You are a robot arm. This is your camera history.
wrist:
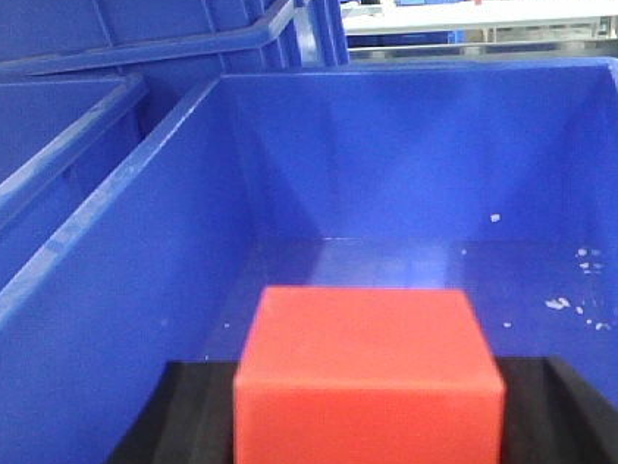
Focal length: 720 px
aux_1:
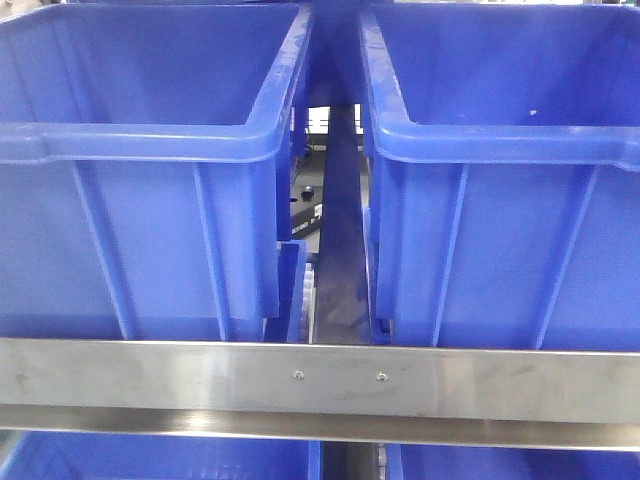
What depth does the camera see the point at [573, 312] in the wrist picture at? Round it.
approx. 0.56 m
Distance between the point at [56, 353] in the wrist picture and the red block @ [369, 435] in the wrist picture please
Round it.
approx. 0.35 m
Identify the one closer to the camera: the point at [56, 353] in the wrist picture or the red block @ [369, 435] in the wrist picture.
the red block @ [369, 435] in the wrist picture
